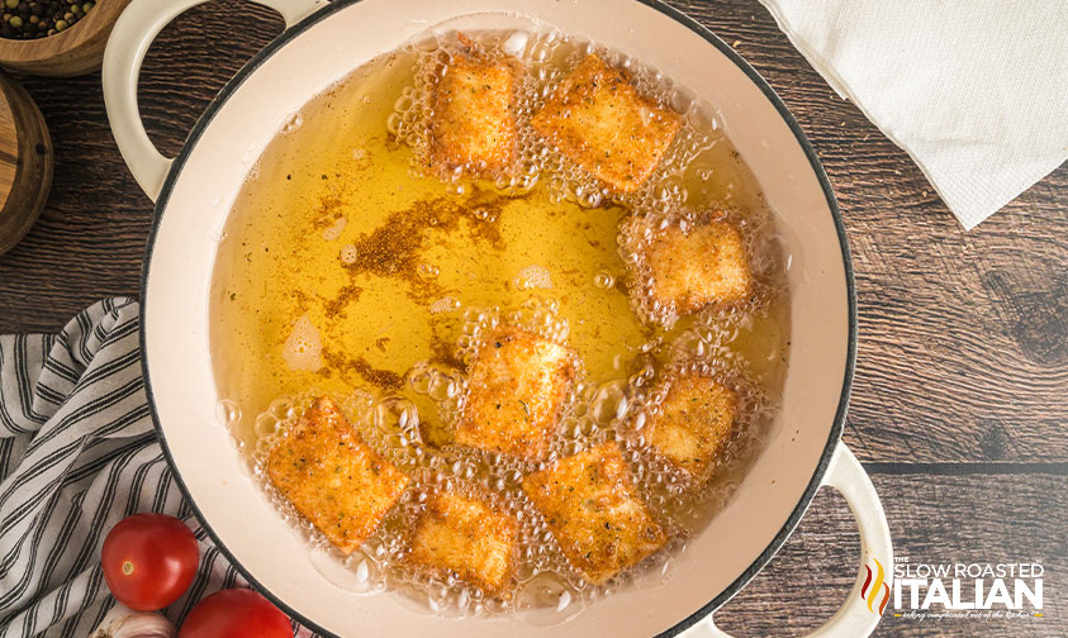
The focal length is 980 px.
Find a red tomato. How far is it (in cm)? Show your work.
Position in the image: (150, 561)
Opposite edges: (115, 598), (183, 523)
Span in pixels = √((183 − 115)² + (598 − 523)²) = 101 px
Real span ≈ 4.0 cm
Depth = focal length × real span / span in pixels = 980 × 4.0 / 101 = 38.8 cm
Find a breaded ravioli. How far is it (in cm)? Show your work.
Position in the image: (333, 476)
Opposite edges: (295, 425), (374, 529)
Span in pixels = √((374 − 295)² + (529 − 425)²) = 131 px
Real span ≈ 5.3 cm
Depth = focal length × real span / span in pixels = 980 × 5.3 / 131 = 39.6 cm
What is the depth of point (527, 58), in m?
0.416
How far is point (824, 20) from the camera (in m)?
0.401
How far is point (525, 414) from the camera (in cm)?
39.6
